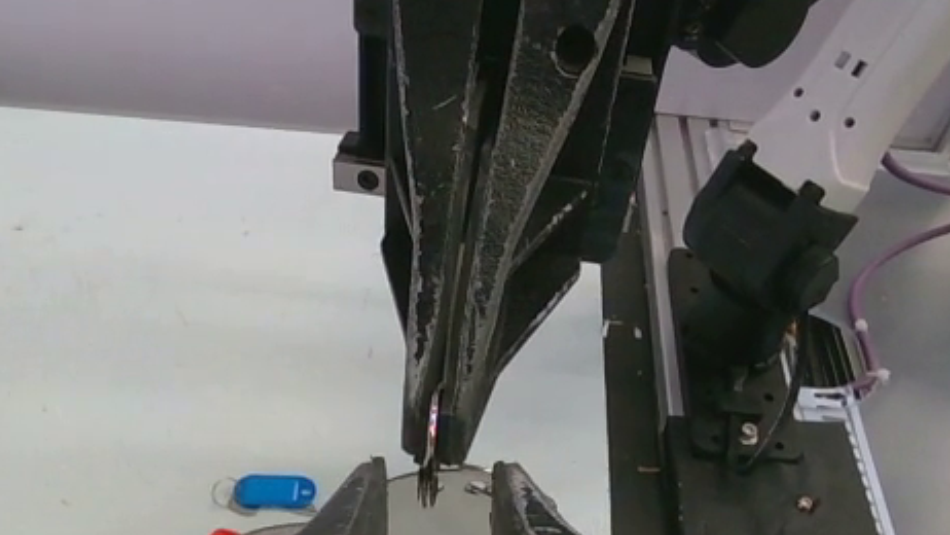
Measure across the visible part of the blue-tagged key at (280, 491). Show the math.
True size ≈ 4.9 cm
Edge pixels: (233, 491), (315, 491)
Size in pixels = 315 - 233 = 82 px
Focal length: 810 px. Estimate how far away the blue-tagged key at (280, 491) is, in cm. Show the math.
Depth = focal length × true size / size in pixels = 810 × 4.9 / 82 = 48.4 cm
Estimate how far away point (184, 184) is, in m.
0.685
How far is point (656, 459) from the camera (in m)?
0.526
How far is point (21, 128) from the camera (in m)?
0.730
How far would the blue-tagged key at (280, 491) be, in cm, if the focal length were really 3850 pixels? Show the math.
Depth = focal length × true size / size in pixels = 3850 × 4.9 / 82 = 230.1 cm
